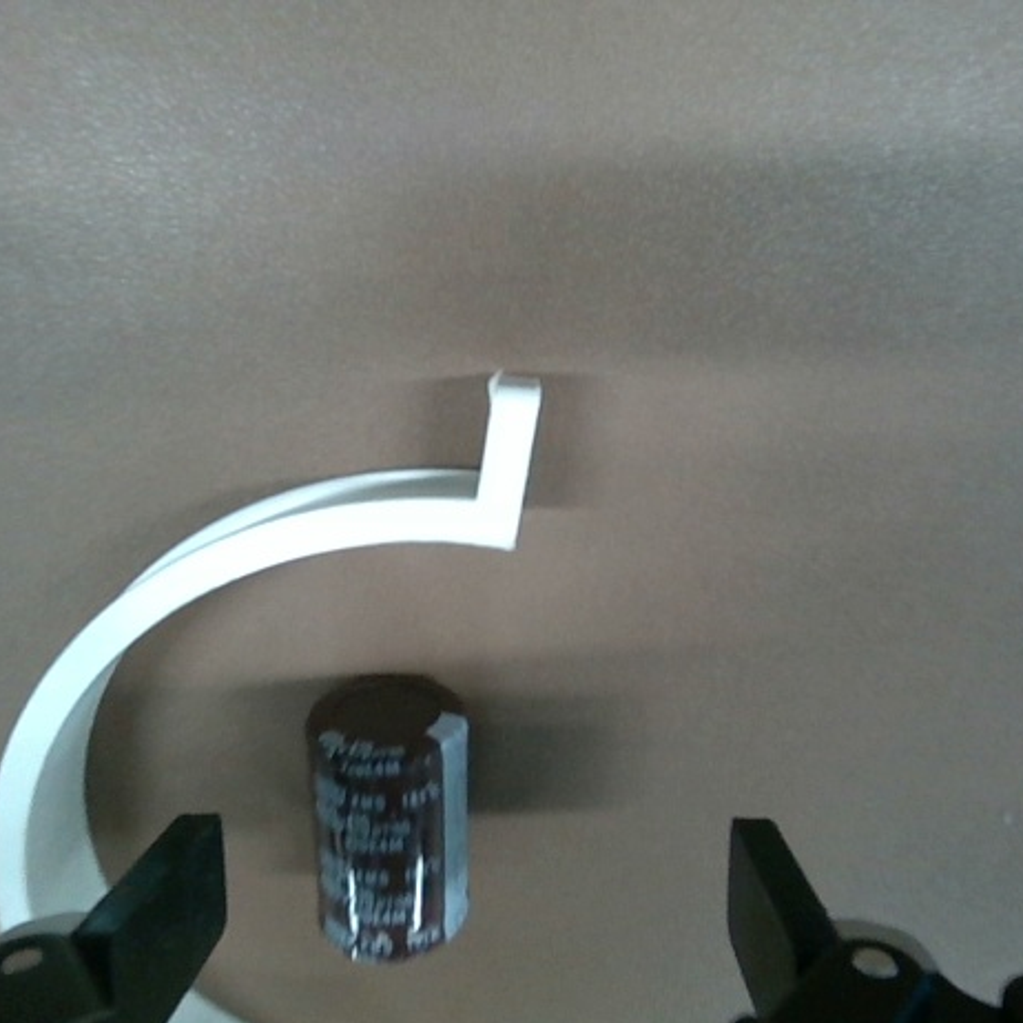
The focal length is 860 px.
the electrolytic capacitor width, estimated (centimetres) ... 2.7
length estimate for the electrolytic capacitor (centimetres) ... 5.4
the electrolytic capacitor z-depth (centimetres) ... 15.1
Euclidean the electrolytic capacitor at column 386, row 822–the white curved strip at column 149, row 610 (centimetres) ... 5.4
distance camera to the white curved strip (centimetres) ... 13.9
